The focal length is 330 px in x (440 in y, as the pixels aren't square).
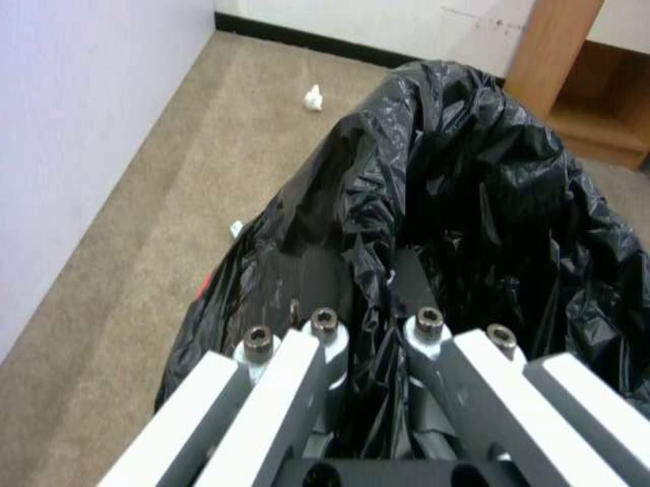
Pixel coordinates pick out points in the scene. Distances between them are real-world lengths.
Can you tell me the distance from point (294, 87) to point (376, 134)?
106.8cm

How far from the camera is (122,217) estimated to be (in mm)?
699

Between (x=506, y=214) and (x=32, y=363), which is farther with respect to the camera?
(x=32, y=363)

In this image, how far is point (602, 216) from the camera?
18.2cm

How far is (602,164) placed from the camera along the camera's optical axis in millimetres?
1178

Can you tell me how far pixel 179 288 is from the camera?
624 mm

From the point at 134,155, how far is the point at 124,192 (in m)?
0.106

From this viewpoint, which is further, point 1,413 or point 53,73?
point 53,73

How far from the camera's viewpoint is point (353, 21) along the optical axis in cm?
128.2

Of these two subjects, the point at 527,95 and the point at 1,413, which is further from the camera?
the point at 527,95

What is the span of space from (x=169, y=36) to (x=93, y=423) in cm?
79.0

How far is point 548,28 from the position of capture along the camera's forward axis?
3.635ft

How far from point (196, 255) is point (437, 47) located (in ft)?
3.688

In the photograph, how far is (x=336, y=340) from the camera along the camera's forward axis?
0.305ft

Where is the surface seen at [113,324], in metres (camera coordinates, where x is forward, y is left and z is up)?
(0.565, 0.366, -0.112)

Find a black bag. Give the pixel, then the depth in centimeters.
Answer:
[474, 190], 18.9 centimeters

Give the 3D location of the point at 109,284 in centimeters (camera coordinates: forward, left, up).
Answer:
(60.7, 40.0, -6.4)

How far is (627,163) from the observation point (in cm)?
116.4
